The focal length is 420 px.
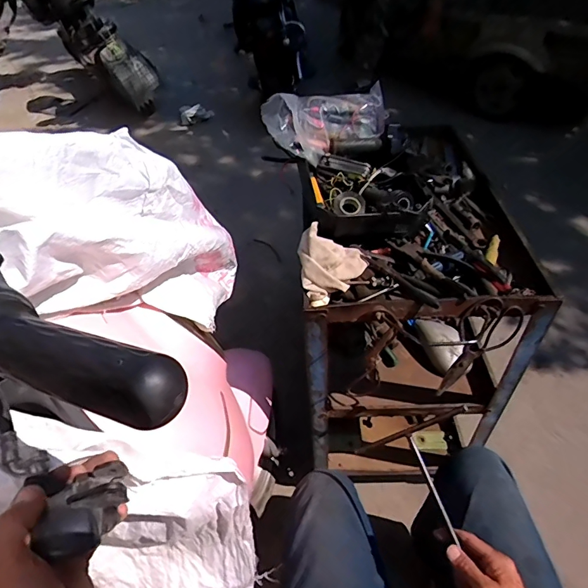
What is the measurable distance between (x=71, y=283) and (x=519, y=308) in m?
0.609

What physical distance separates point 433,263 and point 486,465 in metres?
0.337

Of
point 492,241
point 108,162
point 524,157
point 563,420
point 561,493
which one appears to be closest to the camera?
point 108,162

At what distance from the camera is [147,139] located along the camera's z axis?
2.457 meters

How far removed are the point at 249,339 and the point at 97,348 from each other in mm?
1338

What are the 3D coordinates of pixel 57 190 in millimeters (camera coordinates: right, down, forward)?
(-233, -102, 415)

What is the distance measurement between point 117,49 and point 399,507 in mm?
2345

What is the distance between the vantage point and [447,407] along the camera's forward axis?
2.724 feet

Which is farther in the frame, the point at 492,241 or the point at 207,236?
the point at 492,241

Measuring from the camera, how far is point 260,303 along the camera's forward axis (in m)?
1.586

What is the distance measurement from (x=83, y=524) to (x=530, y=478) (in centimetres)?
117.5

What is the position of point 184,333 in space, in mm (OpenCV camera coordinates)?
(-145, 52, 552)

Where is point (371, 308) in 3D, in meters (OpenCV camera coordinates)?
(0.118, 0.022, 0.635)

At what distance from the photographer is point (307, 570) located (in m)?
0.601

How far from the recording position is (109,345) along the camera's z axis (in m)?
0.191

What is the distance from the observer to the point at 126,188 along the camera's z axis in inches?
19.67

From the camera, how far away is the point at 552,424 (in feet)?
4.037

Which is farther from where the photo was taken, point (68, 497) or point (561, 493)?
point (561, 493)

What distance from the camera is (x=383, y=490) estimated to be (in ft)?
3.579

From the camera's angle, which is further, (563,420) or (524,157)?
(524,157)

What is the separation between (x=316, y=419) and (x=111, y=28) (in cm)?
215.5

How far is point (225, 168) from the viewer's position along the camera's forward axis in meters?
2.072

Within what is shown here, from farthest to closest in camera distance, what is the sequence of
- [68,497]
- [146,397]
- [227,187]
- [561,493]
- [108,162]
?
[227,187] > [561,493] > [108,162] > [68,497] > [146,397]
